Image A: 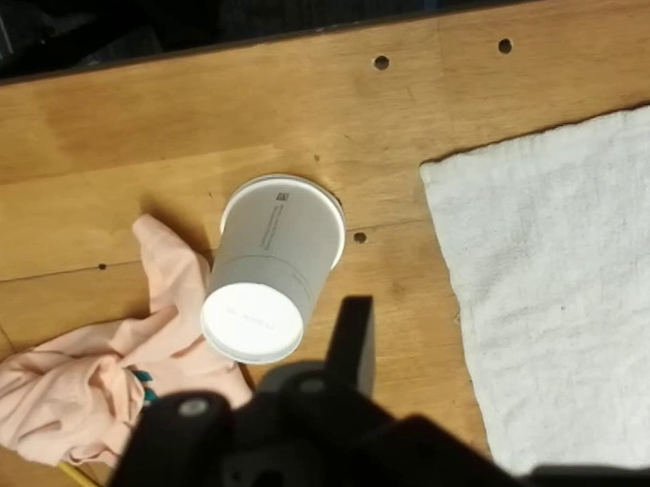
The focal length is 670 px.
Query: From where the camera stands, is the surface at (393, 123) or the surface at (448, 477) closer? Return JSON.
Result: {"estimate": "surface at (448, 477)"}
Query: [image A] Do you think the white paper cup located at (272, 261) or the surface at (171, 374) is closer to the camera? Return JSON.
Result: {"estimate": "white paper cup located at (272, 261)"}
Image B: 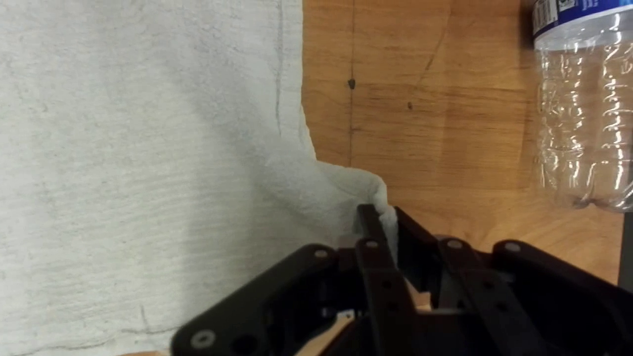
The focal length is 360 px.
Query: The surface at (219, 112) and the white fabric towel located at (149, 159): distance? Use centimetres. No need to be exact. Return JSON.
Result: {"estimate_cm": 5}
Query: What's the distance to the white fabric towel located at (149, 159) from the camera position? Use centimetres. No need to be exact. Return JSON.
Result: {"estimate_cm": 20}
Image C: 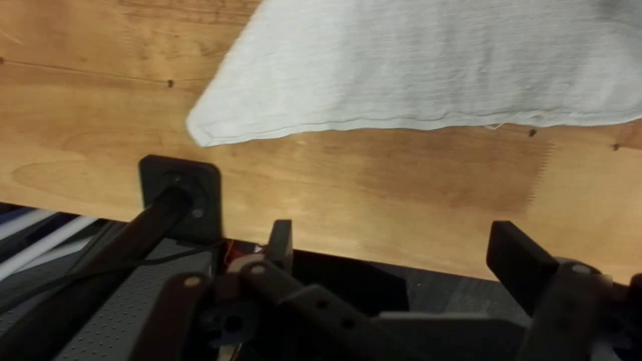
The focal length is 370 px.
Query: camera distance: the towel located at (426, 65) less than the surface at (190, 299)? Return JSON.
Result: {"estimate": false}
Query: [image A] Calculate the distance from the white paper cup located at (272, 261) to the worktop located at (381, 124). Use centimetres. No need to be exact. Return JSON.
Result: {"estimate_cm": 12}
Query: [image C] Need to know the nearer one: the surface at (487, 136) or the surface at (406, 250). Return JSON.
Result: {"estimate": "surface at (487, 136)"}
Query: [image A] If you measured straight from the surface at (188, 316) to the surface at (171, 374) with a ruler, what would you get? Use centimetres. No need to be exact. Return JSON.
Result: {"estimate_cm": 8}
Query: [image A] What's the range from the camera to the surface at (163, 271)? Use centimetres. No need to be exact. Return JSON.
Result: {"estimate_cm": 50}
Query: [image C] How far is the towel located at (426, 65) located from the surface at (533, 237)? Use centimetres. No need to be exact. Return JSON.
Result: {"estimate_cm": 18}
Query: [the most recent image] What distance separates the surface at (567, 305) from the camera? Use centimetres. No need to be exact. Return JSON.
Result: {"estimate_cm": 9}
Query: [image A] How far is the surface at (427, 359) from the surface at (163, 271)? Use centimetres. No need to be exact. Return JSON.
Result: {"estimate_cm": 22}
